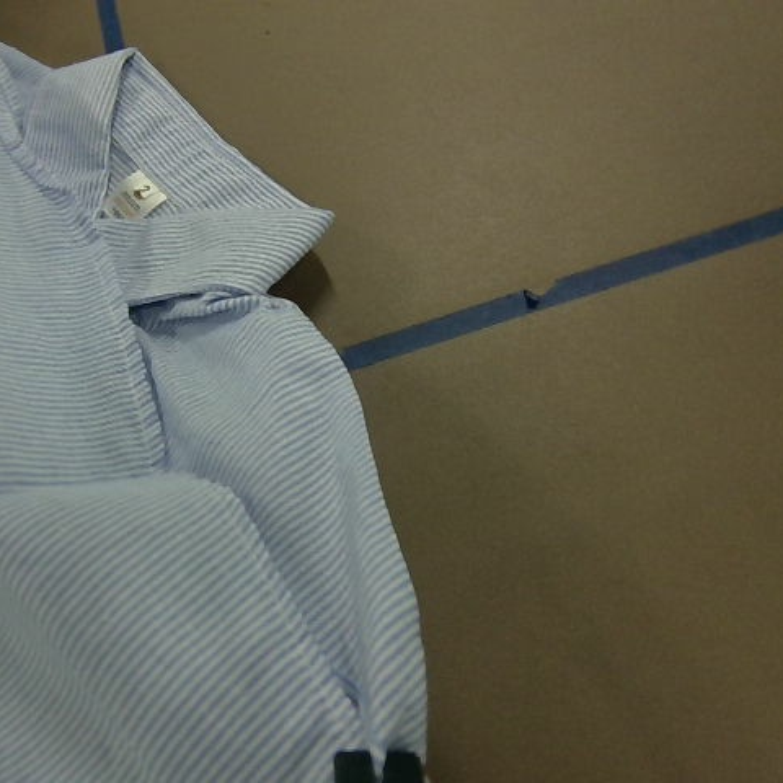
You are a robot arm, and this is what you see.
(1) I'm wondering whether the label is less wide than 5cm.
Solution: yes
